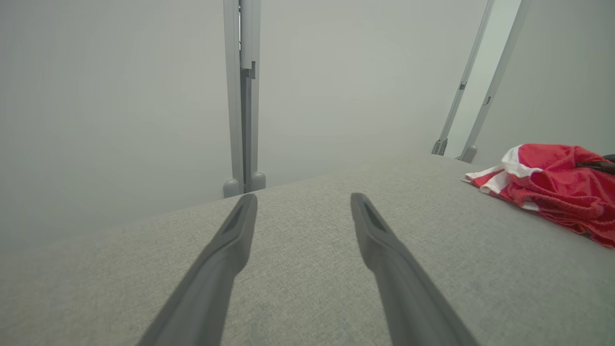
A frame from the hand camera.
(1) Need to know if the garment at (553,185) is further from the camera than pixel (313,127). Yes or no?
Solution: no
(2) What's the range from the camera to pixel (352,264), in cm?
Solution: approx. 19.8 centimeters
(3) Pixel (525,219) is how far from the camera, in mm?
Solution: approx. 294 millimeters
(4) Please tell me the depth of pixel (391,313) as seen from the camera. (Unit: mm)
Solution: approx. 66 millimeters
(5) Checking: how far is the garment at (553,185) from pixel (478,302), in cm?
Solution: approx. 23.9 centimeters
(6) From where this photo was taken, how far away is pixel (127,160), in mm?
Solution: approx. 427 millimeters
